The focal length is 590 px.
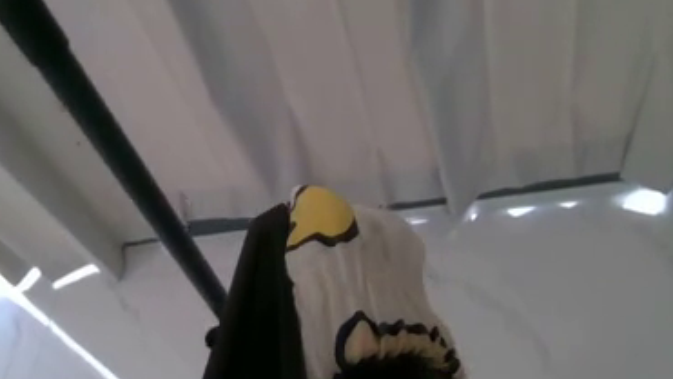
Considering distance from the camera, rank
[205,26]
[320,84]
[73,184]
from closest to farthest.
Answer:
[205,26] < [320,84] < [73,184]

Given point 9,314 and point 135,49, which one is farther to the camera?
point 9,314

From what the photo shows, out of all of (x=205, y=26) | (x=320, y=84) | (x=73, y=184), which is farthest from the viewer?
(x=73, y=184)

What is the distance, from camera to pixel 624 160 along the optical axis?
1387 millimetres

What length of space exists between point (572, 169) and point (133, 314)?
1.111 m

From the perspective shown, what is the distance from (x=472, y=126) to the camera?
1.325 meters

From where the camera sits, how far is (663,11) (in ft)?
3.760

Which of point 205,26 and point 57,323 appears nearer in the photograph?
point 205,26

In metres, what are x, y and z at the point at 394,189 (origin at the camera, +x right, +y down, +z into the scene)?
(0.135, 0.003, 1.472)

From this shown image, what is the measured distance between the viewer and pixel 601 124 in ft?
4.430

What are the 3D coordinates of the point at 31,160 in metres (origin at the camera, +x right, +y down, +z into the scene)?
(-0.714, -0.072, 1.296)

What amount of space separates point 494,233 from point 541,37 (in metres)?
0.443

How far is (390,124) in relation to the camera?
134.5cm

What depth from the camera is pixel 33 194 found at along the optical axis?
1.303 meters

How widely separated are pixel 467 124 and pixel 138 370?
94.6cm

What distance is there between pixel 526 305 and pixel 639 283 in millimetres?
218

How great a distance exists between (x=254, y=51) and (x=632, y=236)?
0.887 m

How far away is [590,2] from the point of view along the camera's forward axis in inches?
45.20

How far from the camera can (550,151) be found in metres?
1.399

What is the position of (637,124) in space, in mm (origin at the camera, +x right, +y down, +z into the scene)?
(605, -129, 1315)

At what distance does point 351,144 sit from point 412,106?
0.570ft

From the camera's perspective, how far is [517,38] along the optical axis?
47.34 inches
